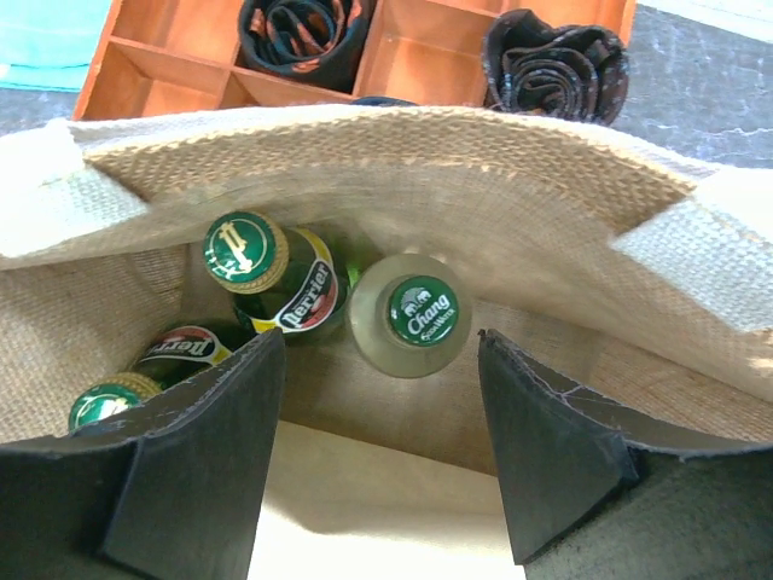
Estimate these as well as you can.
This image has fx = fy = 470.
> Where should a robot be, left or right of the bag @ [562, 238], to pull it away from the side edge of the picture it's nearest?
left
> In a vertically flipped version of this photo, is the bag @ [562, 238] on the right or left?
right
